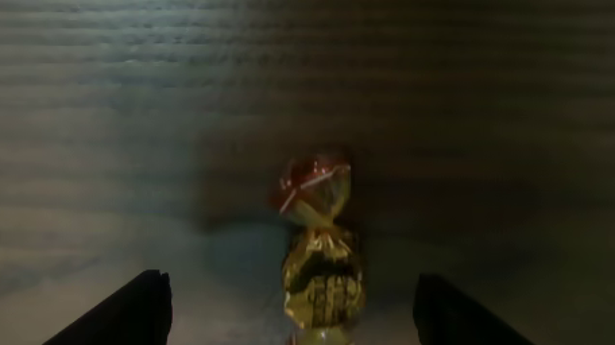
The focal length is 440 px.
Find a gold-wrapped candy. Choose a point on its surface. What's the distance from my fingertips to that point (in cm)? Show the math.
Where the fingertips would meet: at (299, 274), depth ≈ 9.9 cm
Gold-wrapped candy: at (323, 271), depth ≈ 9.9 cm
Forward = object depth - fingertip depth = 9.9 - 9.9 = 0.0 cm
Right of the fingertips ≈ 0.5 cm
Down from the fingertips ≈ -0.1 cm
Total distance = √(forward² + right² + down²) = √(0.0² + 0.5² + (-0.1)²) = 0.5 cm
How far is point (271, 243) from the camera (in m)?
0.11
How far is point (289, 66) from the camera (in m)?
0.10
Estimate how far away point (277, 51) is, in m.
0.09
